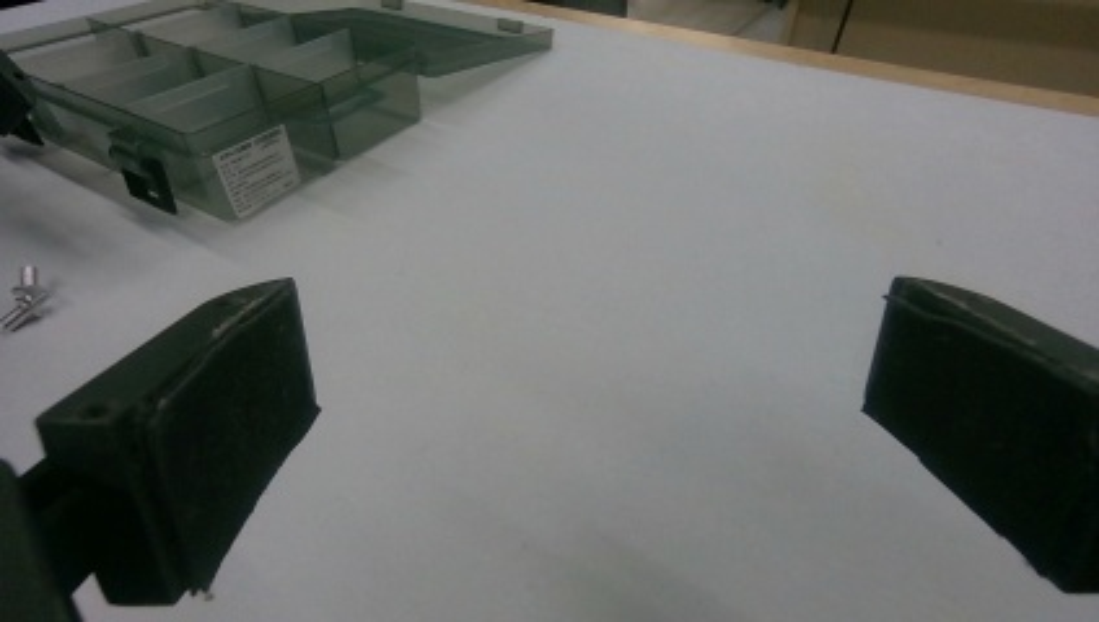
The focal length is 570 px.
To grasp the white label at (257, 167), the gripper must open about 3.2 centimeters.
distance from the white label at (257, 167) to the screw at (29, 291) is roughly 9.2 centimeters
